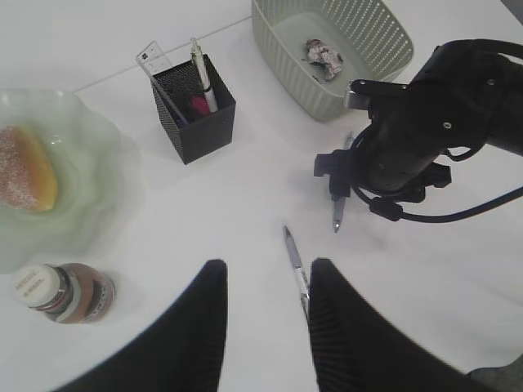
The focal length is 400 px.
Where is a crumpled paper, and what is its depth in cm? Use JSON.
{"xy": [324, 56], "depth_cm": 57.9}
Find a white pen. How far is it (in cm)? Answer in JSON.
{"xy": [202, 73], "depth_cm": 46.2}
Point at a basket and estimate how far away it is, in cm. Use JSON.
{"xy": [359, 24], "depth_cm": 58.7}
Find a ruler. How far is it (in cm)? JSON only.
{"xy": [154, 64], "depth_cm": 43.7}
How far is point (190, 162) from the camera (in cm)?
53.4
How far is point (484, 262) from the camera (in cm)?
53.9
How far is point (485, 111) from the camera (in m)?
0.274
